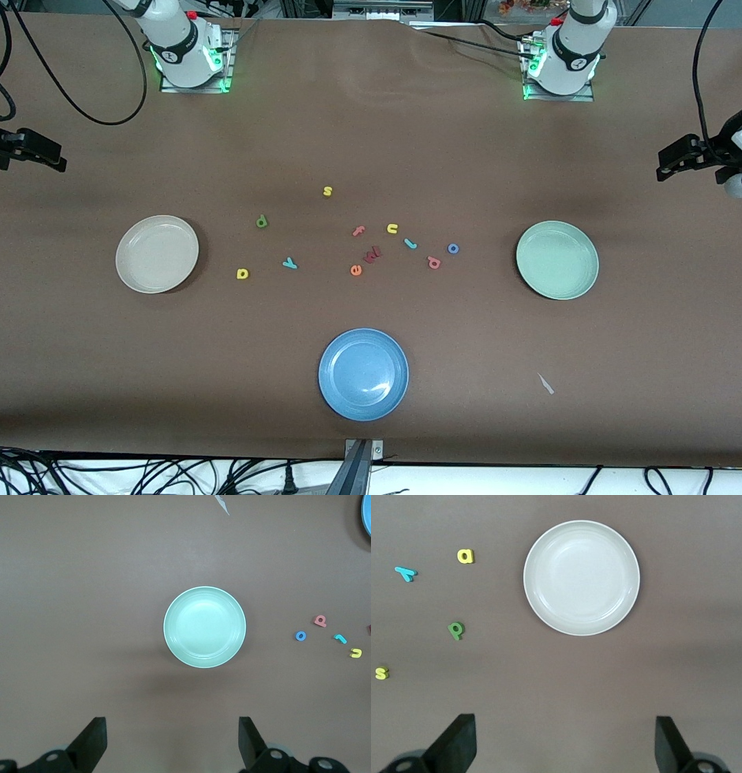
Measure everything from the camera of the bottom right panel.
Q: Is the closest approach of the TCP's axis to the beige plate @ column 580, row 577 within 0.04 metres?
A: no
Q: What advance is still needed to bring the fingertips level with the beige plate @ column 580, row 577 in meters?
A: 0.388
